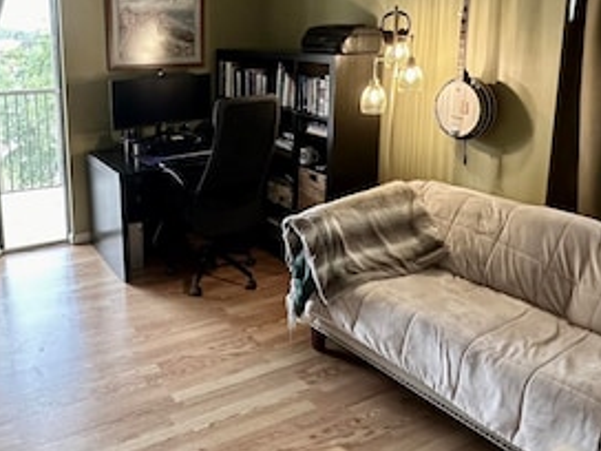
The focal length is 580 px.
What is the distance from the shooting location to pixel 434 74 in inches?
126

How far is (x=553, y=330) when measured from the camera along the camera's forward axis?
2.45 meters

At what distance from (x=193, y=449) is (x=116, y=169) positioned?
5.83 feet

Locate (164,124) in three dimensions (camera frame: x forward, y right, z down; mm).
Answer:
(3992, -991, -732)

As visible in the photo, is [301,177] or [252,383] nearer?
[252,383]

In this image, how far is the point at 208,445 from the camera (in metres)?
2.31

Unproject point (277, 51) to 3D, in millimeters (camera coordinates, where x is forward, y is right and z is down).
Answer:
(3895, -177, -1214)

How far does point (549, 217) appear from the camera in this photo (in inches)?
106

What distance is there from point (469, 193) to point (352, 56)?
990 millimetres

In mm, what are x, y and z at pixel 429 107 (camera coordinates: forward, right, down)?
(3267, 678, -672)

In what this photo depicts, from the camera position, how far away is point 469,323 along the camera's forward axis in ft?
7.98

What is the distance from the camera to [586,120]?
261 cm

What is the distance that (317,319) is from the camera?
9.47 feet

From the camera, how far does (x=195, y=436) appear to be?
234cm

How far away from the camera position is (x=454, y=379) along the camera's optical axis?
235 cm

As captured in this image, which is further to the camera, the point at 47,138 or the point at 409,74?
the point at 47,138

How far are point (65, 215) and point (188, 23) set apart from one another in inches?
65.8

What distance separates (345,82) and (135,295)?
5.72 feet

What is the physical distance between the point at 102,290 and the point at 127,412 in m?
1.15

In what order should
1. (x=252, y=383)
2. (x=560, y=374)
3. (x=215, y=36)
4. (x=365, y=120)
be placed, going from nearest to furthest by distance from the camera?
(x=560, y=374)
(x=252, y=383)
(x=365, y=120)
(x=215, y=36)

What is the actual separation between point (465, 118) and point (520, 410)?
1.38 m

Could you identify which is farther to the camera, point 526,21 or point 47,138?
point 47,138

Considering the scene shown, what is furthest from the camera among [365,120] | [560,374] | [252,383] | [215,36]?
[215,36]
